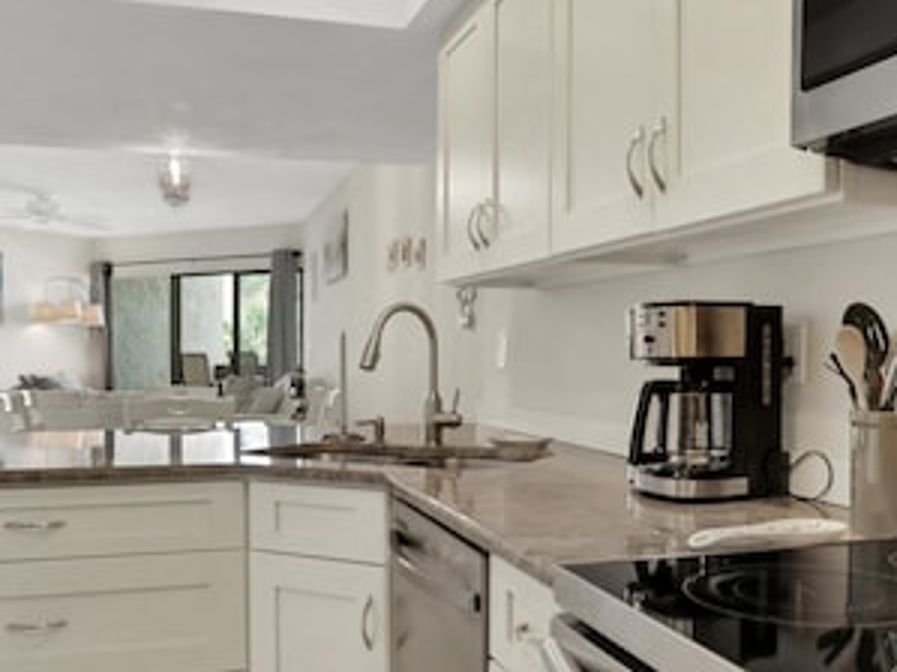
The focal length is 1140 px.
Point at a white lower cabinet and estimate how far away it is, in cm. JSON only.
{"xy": [19, 652], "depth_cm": 217.6}
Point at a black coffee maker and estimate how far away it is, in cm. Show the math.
Position in the image: (709, 400)
Endpoints: (706, 301), (709, 499)
Span in the image = √((709 - 706)² + (499 - 301)²) = 198 px
Actual span ≈ 30.6 cm
Depth = focal length · actual span / span in the image = 1140 · 30.6 / 198 = 176.2 cm
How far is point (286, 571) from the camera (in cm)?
223.0
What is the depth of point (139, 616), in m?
2.239
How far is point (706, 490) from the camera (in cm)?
172.0
